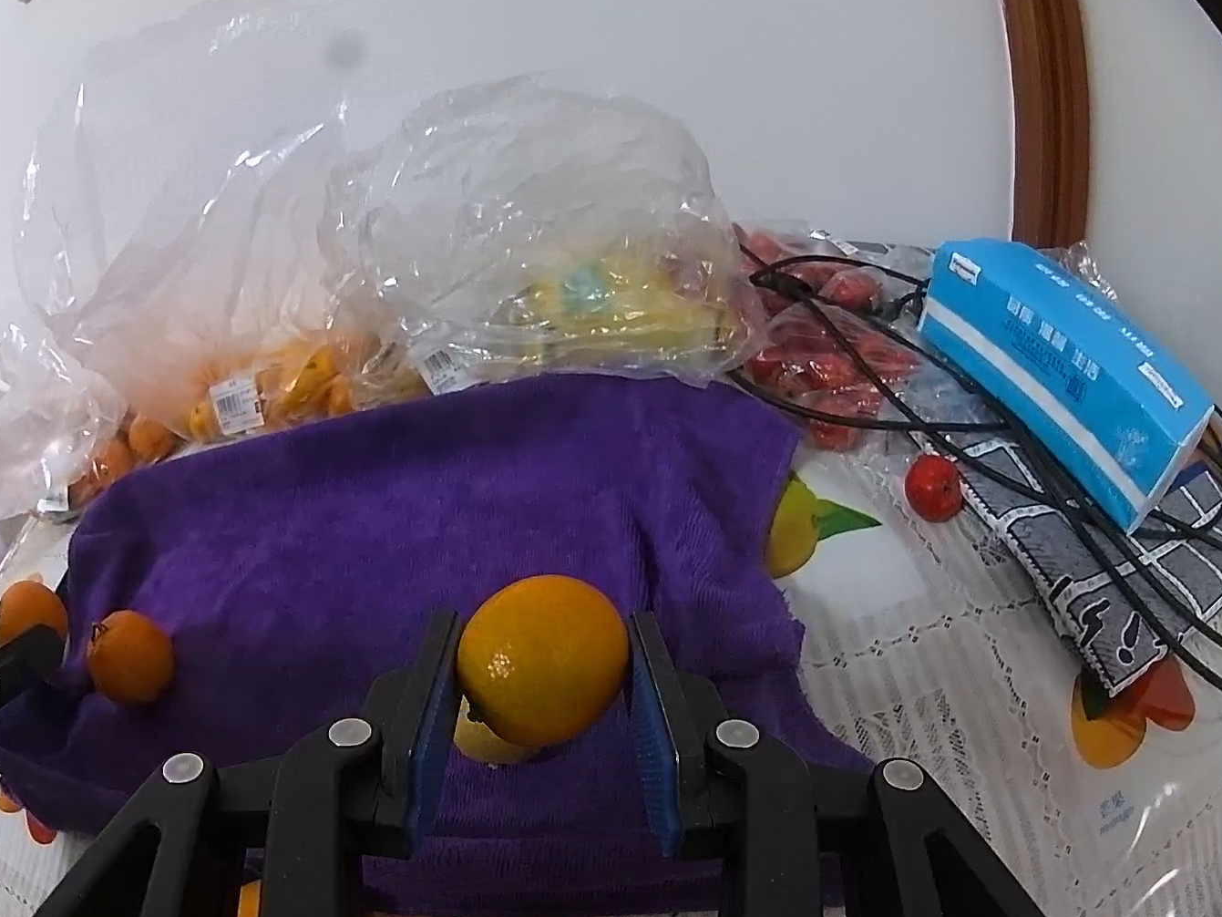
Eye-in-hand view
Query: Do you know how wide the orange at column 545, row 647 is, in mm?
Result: roughly 31 mm
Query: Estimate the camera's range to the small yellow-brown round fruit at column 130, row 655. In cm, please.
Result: roughly 17.9 cm
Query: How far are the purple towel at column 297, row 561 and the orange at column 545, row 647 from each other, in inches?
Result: roughly 7.4 in
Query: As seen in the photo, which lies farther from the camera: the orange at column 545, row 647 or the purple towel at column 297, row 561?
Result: the purple towel
